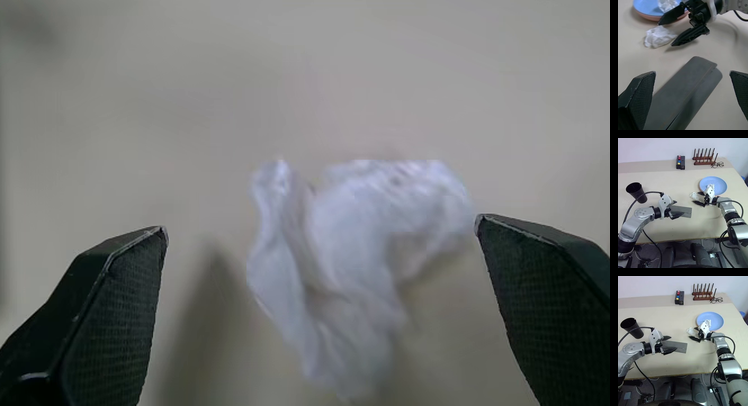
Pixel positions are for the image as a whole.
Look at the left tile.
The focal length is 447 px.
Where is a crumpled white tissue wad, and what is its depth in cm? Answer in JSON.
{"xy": [356, 260], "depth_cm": 10.2}
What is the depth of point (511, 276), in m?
0.085
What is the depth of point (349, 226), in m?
0.105
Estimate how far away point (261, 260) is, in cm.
10.4
